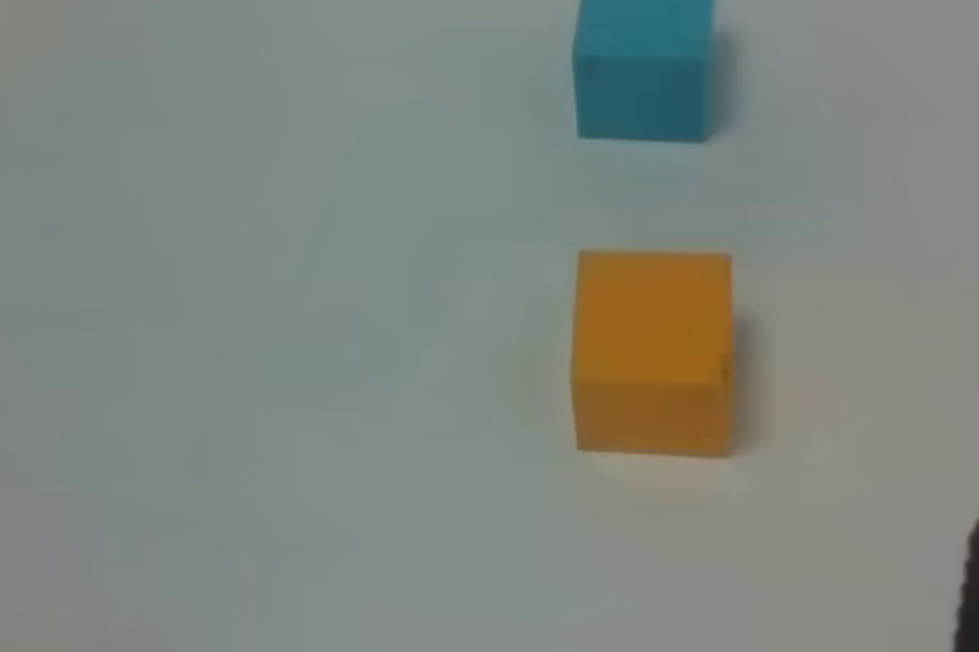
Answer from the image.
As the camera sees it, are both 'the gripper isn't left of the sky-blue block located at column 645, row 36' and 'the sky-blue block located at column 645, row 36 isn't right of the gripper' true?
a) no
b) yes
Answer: a
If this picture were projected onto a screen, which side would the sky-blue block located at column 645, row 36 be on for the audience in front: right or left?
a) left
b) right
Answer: b
